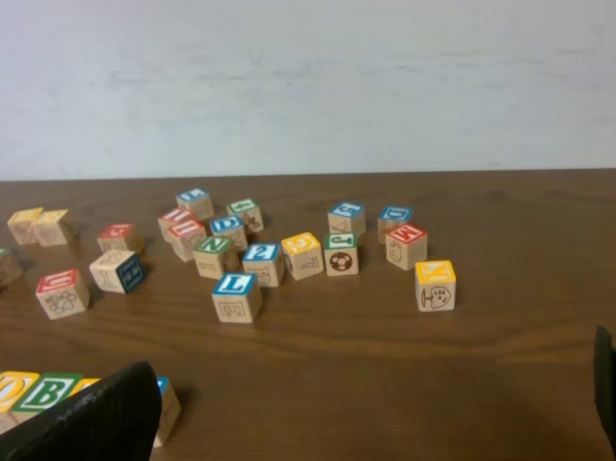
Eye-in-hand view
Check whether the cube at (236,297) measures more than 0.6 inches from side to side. yes
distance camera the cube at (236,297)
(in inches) 13.6 inches
